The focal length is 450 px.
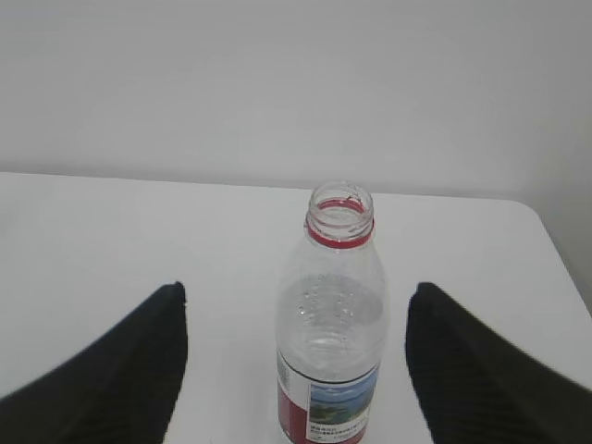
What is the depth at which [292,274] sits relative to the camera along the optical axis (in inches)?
9.11

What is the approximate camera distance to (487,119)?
508mm

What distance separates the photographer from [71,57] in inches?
19.47

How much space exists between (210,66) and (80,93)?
0.160m

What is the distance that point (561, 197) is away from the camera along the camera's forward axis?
569mm

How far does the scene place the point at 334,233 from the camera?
0.661 ft

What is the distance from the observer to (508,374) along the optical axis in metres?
0.077

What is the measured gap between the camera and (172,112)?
0.530 m

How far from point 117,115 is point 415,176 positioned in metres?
0.367

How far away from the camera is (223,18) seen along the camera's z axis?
455 mm

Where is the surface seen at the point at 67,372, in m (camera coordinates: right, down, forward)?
(-0.039, 0.028, 0.077)

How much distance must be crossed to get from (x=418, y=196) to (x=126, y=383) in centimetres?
51.6

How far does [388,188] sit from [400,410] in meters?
0.290

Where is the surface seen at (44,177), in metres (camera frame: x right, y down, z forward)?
(-0.320, -0.035, 0.578)

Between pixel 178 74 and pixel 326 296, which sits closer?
pixel 326 296

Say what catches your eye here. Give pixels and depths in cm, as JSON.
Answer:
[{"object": "bottle", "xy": [331, 320], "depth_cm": 22.7}]

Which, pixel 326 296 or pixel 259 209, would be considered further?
pixel 259 209
